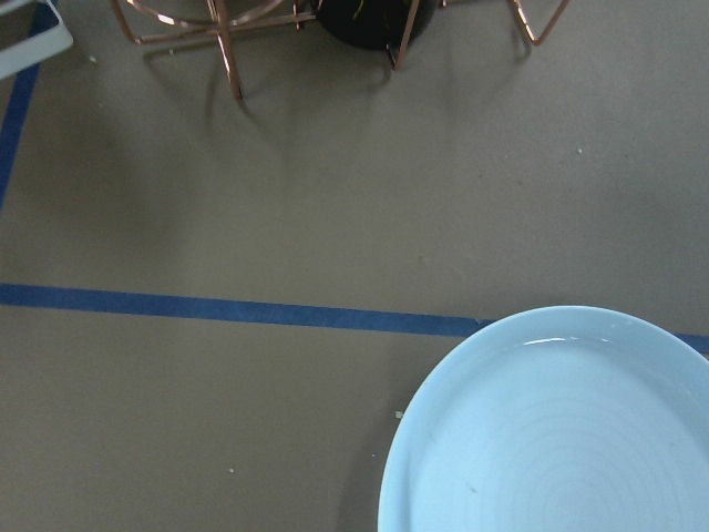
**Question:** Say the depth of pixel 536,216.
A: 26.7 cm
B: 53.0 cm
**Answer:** A

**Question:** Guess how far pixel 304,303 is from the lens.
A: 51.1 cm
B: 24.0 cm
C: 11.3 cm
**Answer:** B

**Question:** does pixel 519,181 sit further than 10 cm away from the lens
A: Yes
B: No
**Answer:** A

